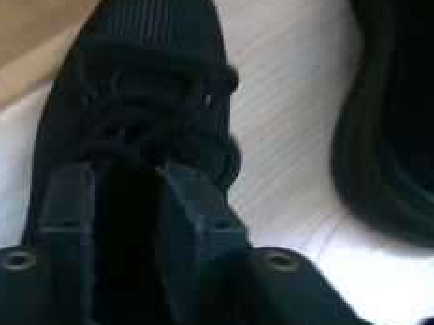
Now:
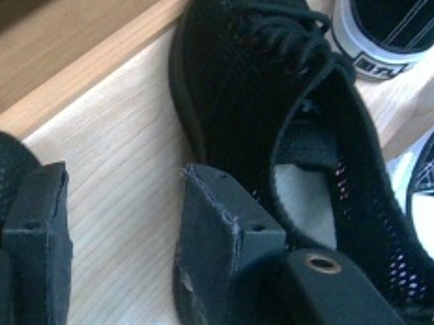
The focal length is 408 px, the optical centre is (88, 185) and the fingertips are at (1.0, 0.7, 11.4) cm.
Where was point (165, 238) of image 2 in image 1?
[323, 113]
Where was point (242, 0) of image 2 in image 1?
out of view
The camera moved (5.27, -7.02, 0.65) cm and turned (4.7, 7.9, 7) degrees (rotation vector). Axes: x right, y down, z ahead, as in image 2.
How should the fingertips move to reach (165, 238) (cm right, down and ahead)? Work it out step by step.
In image 1: (323, 113)
Lens distortion: small
Corrected for the turn = (323, 113) rotated by (-4.7, -7.9, -7) degrees = (243, 128)
Shift in y = 128 − 238 = -110 px
Pixels from centre = 128 − 185 = -57 px
Depth = (focal length × move down − pixels from centre × move ahead) ÷ shift = (408 × (-7.02) − (-57) × 0.65) ÷ (-110) = (-2864.16 − (-37.05)) ÷ (-110) = -2827.11 ÷ (-110) = 25.7 cm
Right of the camera = (x − centre x) × depth ÷ focal length = (165 − 88) × 25.7 ÷ 408 = 4.9 cm
Down from the camera = (y − centre y) × depth ÷ focal length = (238 − 185) × 25.7 ÷ 408 = 3.3 cm
Offset = (right, down, depth) − fingertips = (4.9, 3.3, 25.7) − (1.0, 0.7, 11.4) = (3.9, 2.6, 14.3) cm
Would the fingertips close on that exact spot? no
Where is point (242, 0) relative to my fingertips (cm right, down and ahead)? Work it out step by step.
In image 1: out of view, so can't triangulate
Estimated depth ≈ 24.7 cm
Right of the camera = (x − centre x) × depth ÷ focal length = (242 − 88) × 24.7 ÷ 408 = 9.3 cm
Down from the camera = (y − centre y) × depth ÷ focal length = (0 − 185) × 24.7 ÷ 408 = -11.2 cm
Offset = (right, down, depth) − fingertips = (9.3, -11.2, 24.7) − (1.0, 0.7, 11.4) = (8.3, -11.9, 13.3) cm
Would the fingertips close on that exact spot? no
